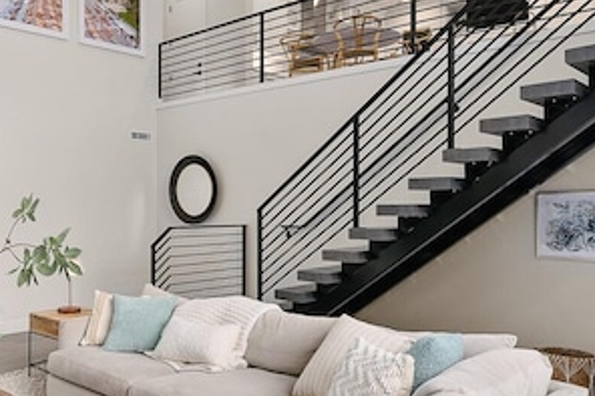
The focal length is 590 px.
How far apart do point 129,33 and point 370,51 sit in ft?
10.7

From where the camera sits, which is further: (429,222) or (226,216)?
(226,216)

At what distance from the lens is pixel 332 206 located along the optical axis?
6.08 m

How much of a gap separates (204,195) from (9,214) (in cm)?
245

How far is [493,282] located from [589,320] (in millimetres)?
737

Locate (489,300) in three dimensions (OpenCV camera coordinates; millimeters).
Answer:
(1601, 896, 5570)

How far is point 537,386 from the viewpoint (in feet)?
9.10

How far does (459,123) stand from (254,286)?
9.86 feet

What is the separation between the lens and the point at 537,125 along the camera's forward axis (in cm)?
426

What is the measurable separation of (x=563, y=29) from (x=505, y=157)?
1575 mm

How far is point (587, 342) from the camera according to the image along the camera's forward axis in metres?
5.16

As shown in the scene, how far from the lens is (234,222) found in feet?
23.9

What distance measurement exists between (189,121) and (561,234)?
4464 mm

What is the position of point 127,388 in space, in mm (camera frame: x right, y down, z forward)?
(-1018, 1139, 3359)

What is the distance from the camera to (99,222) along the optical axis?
7.28 m

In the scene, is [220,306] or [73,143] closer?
[220,306]

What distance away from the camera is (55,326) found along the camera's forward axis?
4421 mm

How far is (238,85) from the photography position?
797 cm

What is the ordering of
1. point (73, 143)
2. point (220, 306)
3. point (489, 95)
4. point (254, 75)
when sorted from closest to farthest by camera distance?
1. point (220, 306)
2. point (489, 95)
3. point (73, 143)
4. point (254, 75)

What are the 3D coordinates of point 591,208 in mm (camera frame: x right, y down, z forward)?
(2202, 79, 5116)

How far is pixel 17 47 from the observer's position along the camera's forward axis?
250 inches

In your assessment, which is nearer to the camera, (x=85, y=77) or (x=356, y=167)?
(x=356, y=167)

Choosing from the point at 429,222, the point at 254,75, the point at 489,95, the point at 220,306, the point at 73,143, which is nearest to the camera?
the point at 220,306
